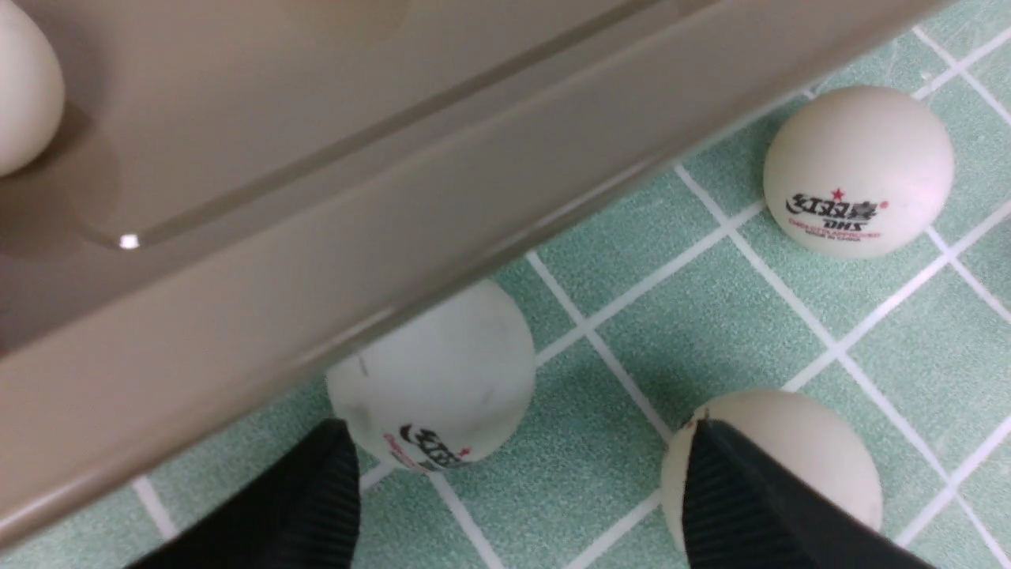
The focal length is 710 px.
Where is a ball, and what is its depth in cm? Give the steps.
Position in the image: (858, 176)
Edge pixels: (858, 86), (858, 258)
Span in pixels = 258 - 86 = 172 px
Real span ≈ 3.8 cm
Depth = focal length · real span / span in pixels = 710 · 3.8 / 172 = 15.7 cm
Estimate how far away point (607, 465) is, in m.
0.15
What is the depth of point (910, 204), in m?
0.15
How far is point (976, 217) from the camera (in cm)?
19.5
